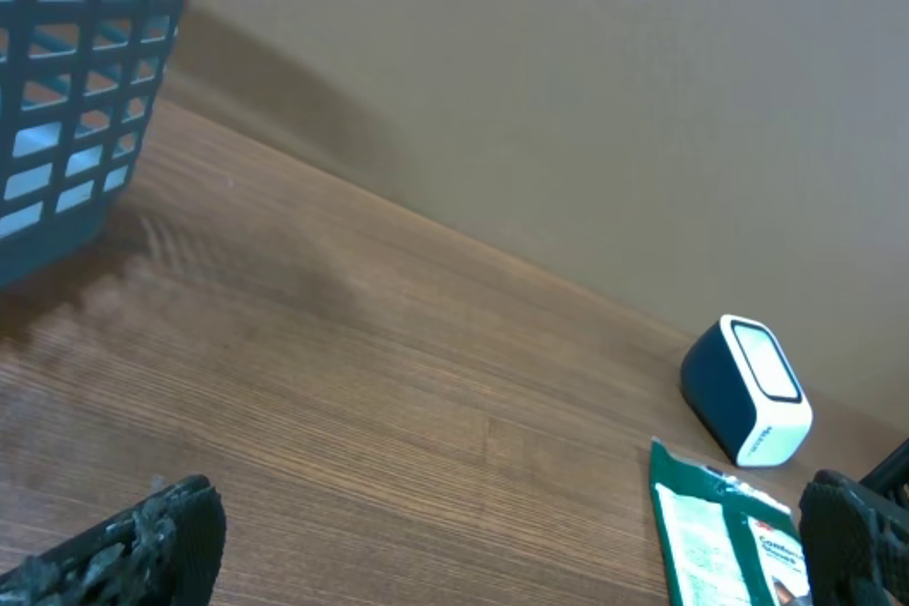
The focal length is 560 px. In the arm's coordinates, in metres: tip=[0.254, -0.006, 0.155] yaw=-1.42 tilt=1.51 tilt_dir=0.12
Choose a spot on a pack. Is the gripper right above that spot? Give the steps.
Pack: at (719, 540)
Going straight down, the gripper lands: below the image
Gap right in the image: about 0.234 m
Gap up in the image: about 0.178 m
Image right, in the arm's axes = (cos(yaw), sin(yaw)) = (cos(-1.42), sin(-1.42)) = (0.150, -0.989)
Image up, in the arm's axes = (-sin(yaw), cos(yaw)) = (0.989, 0.150)
Move = gap right * image right + gap up * image up = 0.234 * (0.150, -0.989) + 0.178 * (0.989, 0.150) = (0.211, -0.205) m
New position = tip + move = (0.254, -0.006) + (0.211, -0.205) = (0.465, -0.211) m
Length of the move = sqrt(0.211^2 + (-0.205)^2) = 0.294 m
Lined up (within 0.02 m)? 0.294 >= 0.02, so no
